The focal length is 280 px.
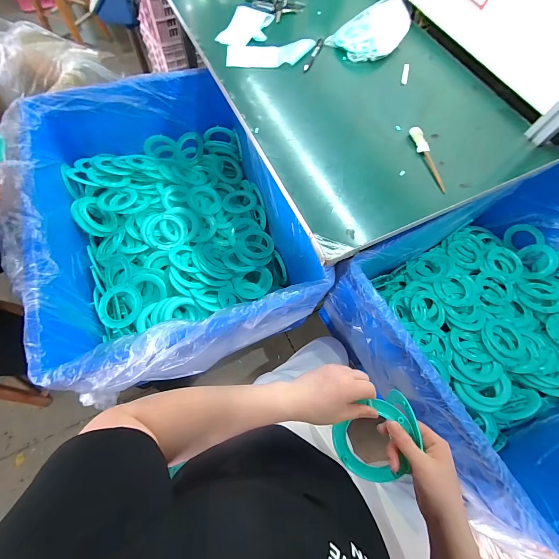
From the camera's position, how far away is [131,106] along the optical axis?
0.771m

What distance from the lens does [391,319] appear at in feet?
1.717

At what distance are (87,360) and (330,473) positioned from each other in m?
0.415

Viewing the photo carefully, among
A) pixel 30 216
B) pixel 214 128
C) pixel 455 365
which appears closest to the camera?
pixel 30 216

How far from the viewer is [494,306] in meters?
0.833

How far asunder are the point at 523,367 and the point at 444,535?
62.9cm

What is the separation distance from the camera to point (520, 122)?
0.633 metres

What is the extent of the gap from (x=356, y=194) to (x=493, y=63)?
553 mm

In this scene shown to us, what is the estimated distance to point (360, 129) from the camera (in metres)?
1.023

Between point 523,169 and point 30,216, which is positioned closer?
point 30,216

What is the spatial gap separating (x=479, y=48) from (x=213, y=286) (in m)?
0.892

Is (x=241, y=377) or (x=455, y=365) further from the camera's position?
(x=241, y=377)

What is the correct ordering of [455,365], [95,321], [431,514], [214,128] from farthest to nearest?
1. [214,128]
2. [455,365]
3. [95,321]
4. [431,514]

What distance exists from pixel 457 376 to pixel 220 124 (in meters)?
0.995

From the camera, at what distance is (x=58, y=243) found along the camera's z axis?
0.639 meters

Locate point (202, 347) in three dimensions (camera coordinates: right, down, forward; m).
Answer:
(-0.130, 0.112, 0.479)

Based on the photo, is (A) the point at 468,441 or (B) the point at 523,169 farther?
(B) the point at 523,169

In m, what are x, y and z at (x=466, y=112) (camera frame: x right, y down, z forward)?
(0.480, -0.431, 0.726)

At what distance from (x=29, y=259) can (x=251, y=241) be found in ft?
1.656

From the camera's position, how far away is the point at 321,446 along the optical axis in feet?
1.526

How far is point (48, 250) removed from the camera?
0.555 metres

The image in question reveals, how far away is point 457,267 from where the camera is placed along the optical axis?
33.81 inches

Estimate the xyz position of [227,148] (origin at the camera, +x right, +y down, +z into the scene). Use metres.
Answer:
(-0.180, -0.451, 0.956)
